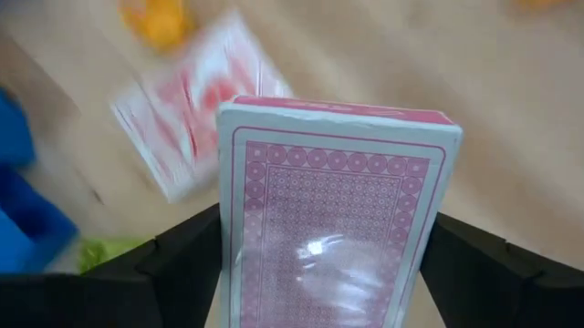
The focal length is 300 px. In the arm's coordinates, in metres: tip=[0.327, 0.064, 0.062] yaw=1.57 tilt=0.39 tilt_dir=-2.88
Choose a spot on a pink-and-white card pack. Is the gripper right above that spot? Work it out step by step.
Pink-and-white card pack: pixel (338, 228)
Going straight down, the gripper lands at: (320, 215)
Error right in the image ≈ 0.005 m
Error up in the image ≈ 0.000 m
Image right, in the arm's axes = (cos(yaw), sin(yaw)) = (cos(1.57), sin(1.57)) = (0.001, 1.000)
Image up, in the arm's axes = (-sin(yaw), cos(yaw)) = (-1.000, 0.001)
Move = error right × image right + error up × image up = 0.005 × (0.001, 1.000) + 0.000 × (-1.000, 0.001) = (0.000, 0.005) m
New position = tip + move = (0.327, 0.064) + (0.000, 0.005) = (0.327, 0.069) m
Length of the move = √(0.000² + 0.005²) = 0.005 m
Lined up (within 0.02 m)? 0.005 < 0.02, so yes
